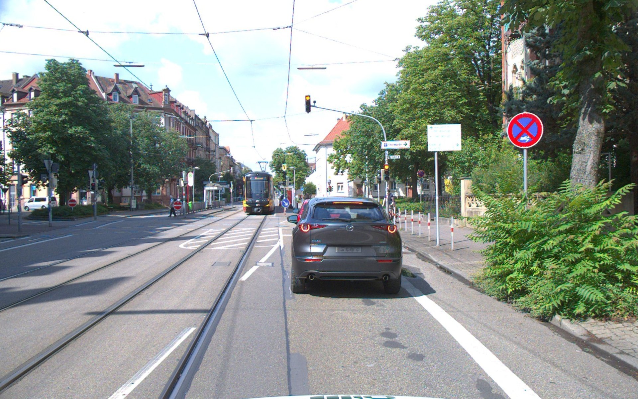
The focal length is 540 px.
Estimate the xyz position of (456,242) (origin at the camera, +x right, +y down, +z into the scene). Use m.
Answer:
(4.13, 1.38, 16.76)

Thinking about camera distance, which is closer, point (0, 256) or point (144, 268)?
point (144, 268)

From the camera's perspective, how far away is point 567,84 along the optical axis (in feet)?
27.2

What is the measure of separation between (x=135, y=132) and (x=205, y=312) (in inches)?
2565

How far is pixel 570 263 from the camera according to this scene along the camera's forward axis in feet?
24.3

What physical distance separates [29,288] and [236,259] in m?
4.86

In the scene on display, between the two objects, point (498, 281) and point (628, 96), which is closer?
point (498, 281)

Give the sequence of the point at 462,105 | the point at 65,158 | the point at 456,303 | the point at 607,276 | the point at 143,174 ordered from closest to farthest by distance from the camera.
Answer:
the point at 607,276 < the point at 456,303 < the point at 462,105 < the point at 65,158 < the point at 143,174

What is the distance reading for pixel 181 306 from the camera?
7.51 meters

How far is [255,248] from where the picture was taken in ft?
52.0

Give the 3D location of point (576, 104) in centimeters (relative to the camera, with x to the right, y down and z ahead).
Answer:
(385, -134, 820)

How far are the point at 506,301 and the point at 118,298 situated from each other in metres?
6.06

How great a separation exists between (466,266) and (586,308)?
552cm

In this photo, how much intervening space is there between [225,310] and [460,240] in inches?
449

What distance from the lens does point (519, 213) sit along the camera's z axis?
860 cm

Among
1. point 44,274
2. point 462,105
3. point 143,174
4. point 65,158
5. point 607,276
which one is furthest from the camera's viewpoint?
point 143,174

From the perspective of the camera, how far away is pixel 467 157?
23333 millimetres

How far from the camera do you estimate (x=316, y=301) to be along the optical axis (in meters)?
7.93

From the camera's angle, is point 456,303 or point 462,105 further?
point 462,105

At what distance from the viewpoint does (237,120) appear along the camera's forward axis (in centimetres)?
3090

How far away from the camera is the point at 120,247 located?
17.2 m

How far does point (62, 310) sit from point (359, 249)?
4.30 m

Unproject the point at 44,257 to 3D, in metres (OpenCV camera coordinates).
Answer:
(-8.05, 1.67, 15.44)
